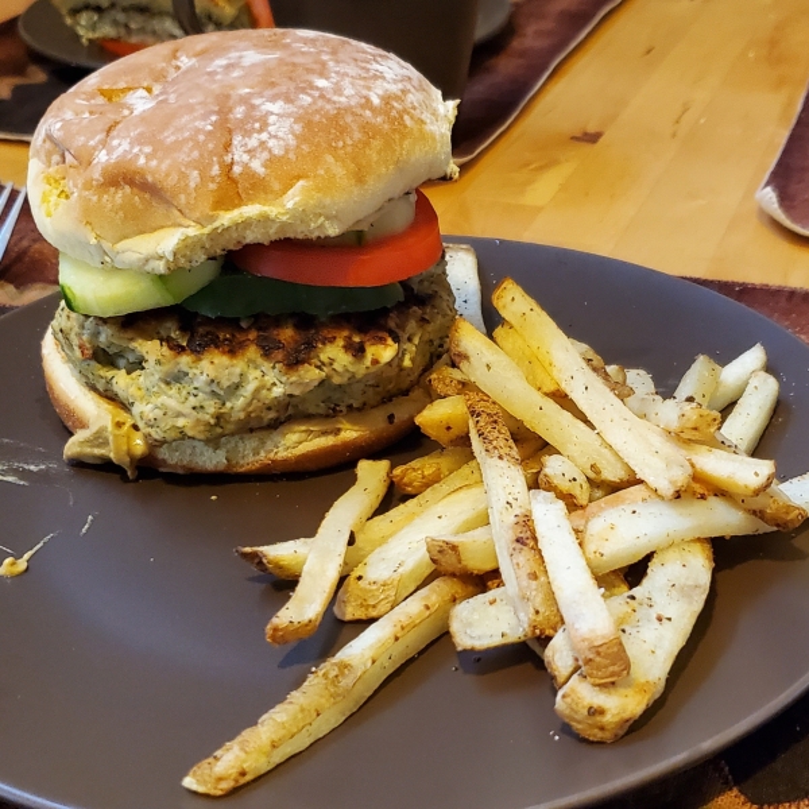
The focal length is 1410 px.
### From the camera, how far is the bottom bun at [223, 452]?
around 372 millimeters

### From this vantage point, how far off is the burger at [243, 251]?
around 362 millimeters

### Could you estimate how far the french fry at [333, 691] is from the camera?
around 293 millimeters

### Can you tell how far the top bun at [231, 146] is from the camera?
around 345 millimeters

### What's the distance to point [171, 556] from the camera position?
around 347 millimeters

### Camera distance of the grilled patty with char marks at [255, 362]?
around 358 millimeters

